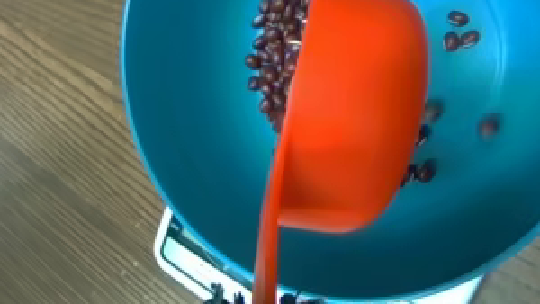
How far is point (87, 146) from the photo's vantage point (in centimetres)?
36.1

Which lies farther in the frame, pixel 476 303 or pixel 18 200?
pixel 18 200

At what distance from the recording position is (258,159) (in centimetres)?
25.3

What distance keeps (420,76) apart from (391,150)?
0.017 metres

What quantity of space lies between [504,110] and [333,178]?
0.419 feet

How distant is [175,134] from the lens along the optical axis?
0.755ft

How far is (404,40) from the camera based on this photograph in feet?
0.388

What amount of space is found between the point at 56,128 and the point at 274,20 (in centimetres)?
18.6

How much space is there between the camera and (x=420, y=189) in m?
0.232

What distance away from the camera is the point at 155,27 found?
227 mm

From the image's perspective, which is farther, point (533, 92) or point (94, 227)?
point (94, 227)

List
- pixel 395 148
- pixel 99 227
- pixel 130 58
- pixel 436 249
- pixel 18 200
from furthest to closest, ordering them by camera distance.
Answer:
pixel 18 200
pixel 99 227
pixel 130 58
pixel 436 249
pixel 395 148

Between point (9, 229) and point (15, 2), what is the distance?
5.96 inches

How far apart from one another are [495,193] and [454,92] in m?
0.043

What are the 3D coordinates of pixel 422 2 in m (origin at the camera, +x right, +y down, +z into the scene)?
(0.061, -0.060, 0.229)

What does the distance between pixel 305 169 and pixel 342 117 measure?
0.041 feet

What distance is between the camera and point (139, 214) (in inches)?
13.57

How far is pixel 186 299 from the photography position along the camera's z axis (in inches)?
13.04

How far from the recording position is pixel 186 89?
0.789ft

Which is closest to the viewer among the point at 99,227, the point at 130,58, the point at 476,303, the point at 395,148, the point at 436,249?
the point at 395,148

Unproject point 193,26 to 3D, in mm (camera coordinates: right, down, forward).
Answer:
(-32, -53, 242)

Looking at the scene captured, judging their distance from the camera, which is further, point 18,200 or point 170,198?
point 18,200

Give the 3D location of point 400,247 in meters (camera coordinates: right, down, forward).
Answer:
(0.046, 0.033, 0.208)
